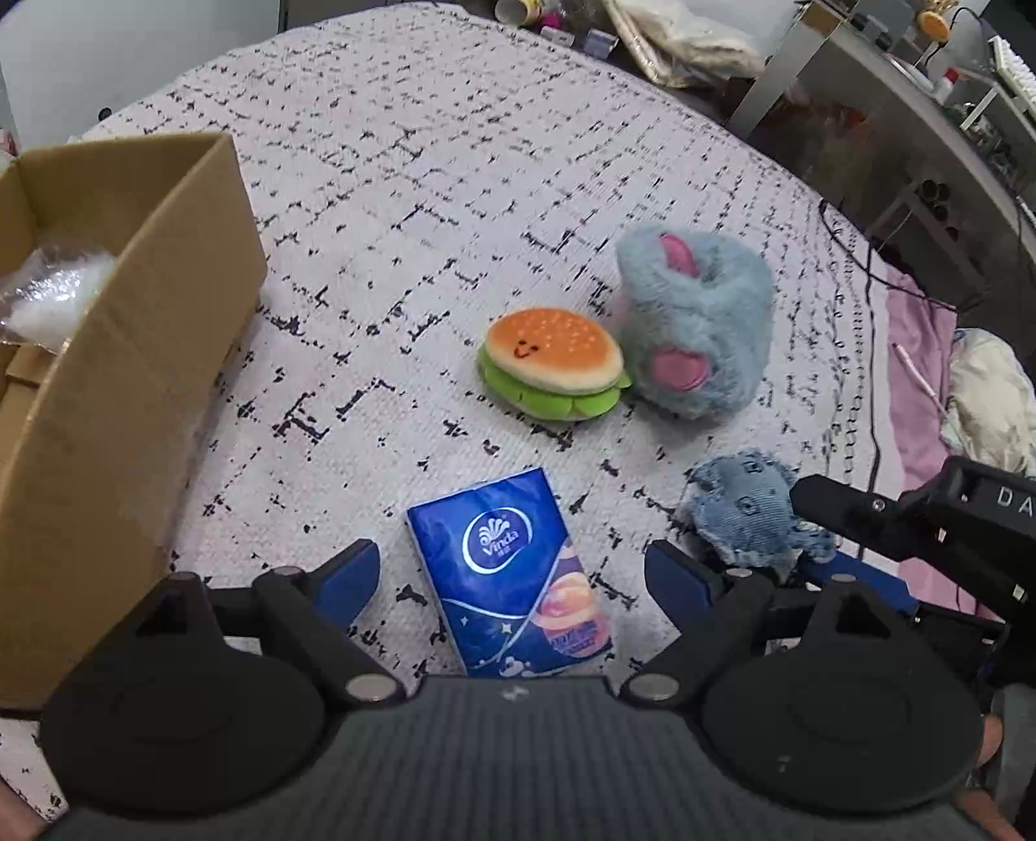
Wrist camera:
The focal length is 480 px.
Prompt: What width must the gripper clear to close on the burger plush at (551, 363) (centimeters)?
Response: Maybe 5.9 cm.

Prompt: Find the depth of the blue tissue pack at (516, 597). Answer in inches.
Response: Close to 5.7 in.

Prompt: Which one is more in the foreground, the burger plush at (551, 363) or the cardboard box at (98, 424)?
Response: The cardboard box is the nearer one.

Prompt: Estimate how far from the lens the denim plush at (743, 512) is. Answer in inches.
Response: 7.1 in.

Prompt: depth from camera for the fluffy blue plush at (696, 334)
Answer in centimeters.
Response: 16.8 cm or so.

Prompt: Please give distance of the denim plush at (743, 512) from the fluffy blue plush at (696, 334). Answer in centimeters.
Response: ~7.4 cm

